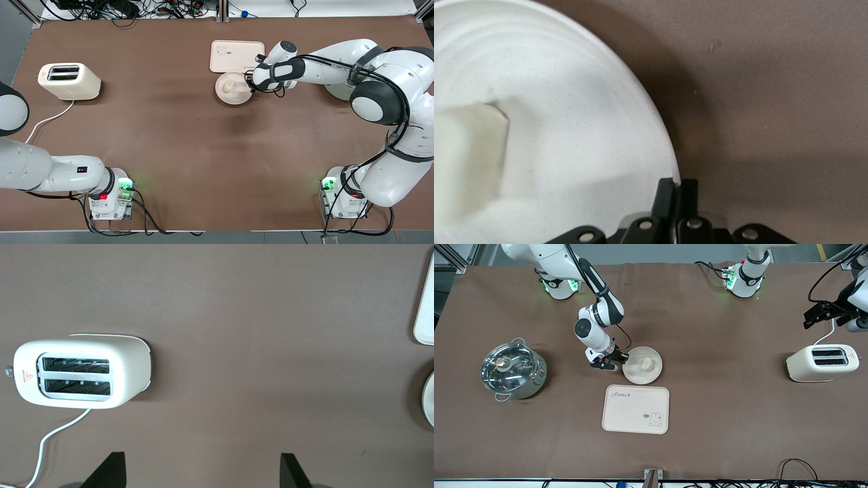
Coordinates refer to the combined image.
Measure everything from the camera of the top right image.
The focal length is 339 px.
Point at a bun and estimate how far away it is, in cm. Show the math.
Position in the image: (459, 160)
Endpoints: (464, 106), (464, 219)
Size in the image = 219 - 106 = 113 px
Real size ~ 6.2 cm
Distance = focal length * real size / size in the image = 339 * 6.2 / 113 = 18.6 cm
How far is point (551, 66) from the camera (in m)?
0.176
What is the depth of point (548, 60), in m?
0.175
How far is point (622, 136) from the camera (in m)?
0.177
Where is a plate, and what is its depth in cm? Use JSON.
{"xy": [568, 117], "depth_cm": 18.3}
